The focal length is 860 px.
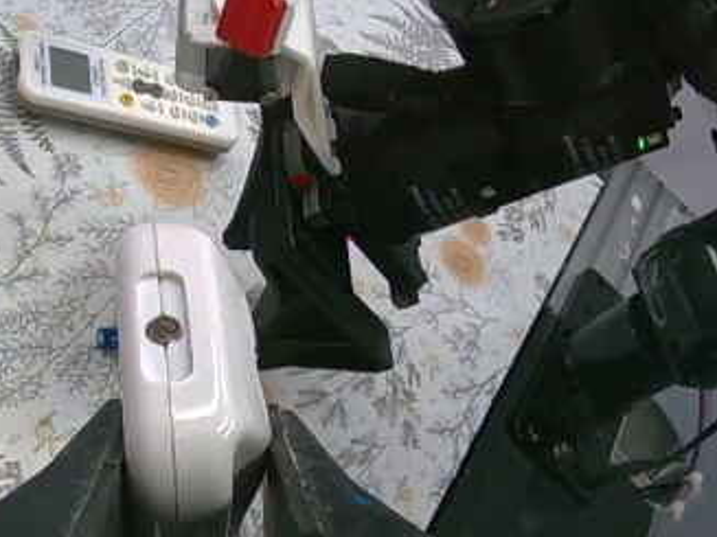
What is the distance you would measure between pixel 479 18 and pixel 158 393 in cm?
18.3

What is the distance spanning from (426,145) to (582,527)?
308 millimetres

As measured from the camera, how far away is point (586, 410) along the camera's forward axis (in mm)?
587

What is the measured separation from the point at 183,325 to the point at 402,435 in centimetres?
38.4

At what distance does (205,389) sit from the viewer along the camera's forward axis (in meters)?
0.110

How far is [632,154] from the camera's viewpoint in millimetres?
323

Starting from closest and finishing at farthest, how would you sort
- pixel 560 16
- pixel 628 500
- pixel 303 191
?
pixel 560 16 → pixel 303 191 → pixel 628 500

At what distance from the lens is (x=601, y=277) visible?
2.263 feet

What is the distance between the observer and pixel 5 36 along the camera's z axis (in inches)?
18.29

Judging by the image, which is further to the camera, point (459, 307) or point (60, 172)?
point (459, 307)

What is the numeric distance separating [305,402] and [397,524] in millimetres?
369

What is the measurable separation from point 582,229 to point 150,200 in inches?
15.35

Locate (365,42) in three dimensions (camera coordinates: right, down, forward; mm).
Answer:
(3, -173, 683)

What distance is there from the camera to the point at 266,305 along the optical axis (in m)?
0.362

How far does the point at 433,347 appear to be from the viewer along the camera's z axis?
54.2cm

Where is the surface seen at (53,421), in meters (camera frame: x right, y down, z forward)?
(-0.134, 0.068, 0.362)

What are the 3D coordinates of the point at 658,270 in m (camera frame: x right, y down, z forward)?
(0.173, 0.002, 0.541)

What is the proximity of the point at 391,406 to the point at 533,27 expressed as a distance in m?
0.276

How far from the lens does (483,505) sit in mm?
495

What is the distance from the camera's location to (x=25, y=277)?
0.392m

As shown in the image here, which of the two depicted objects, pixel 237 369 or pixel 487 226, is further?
pixel 487 226

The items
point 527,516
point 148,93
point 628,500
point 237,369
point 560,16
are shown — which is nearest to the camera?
point 237,369

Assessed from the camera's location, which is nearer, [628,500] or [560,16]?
[560,16]
